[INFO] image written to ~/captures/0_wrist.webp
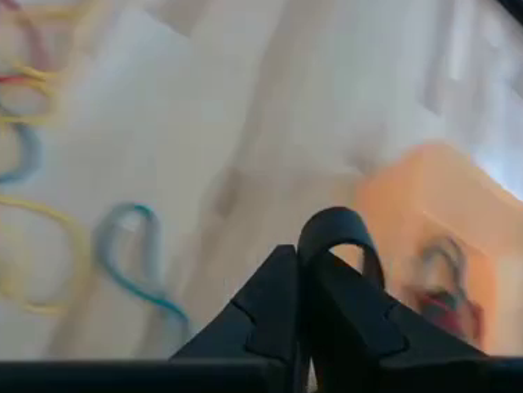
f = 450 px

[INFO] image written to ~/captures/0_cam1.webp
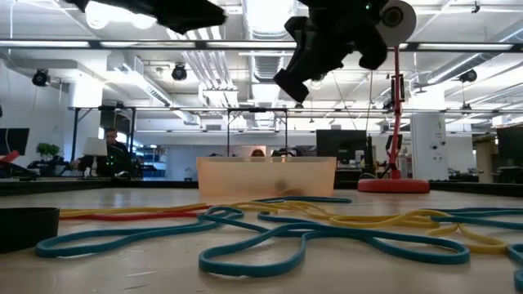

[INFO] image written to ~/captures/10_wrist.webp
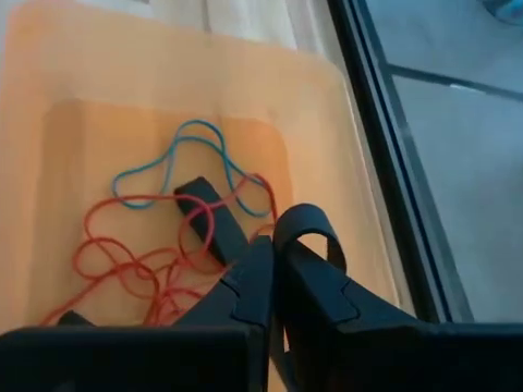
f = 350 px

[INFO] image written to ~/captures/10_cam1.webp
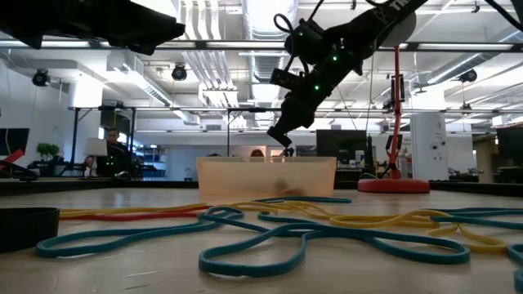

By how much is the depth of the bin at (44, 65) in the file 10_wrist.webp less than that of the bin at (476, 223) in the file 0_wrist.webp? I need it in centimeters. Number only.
16.9
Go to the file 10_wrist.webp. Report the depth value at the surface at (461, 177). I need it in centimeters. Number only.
180.2
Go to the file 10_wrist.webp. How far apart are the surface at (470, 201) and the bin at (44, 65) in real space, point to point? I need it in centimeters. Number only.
195.0
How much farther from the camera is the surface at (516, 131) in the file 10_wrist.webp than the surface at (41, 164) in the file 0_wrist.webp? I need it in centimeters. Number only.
196.2
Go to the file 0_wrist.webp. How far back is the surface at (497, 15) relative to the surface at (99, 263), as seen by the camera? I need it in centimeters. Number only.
26.6
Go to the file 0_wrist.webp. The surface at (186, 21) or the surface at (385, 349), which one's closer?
surface at (385, 349)
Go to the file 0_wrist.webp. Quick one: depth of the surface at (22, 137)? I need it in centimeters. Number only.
22.5
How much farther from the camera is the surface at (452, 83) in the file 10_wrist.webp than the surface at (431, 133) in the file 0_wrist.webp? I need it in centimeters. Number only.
171.2
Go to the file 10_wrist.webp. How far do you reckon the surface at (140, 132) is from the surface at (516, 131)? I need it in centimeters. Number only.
256.9
